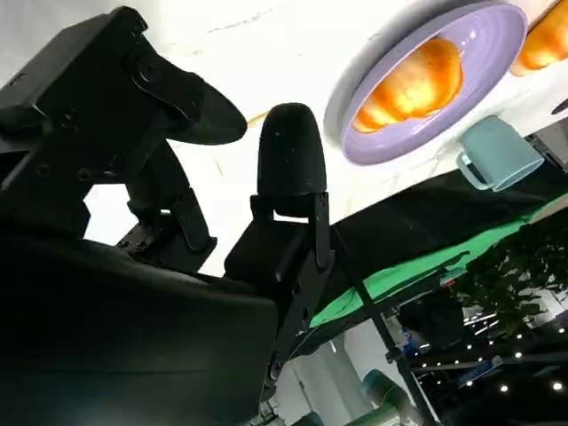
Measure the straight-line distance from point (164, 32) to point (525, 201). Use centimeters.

It comes to 86.6 cm.

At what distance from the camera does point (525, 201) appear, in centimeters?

Somewhere near 79.3 cm.

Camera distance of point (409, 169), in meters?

Maybe 0.537 m.

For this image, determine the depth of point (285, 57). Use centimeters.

Roughly 25.6 cm from the viewpoint.

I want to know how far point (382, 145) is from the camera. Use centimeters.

I'd say 42.2 cm.

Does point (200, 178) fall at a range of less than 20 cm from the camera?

no

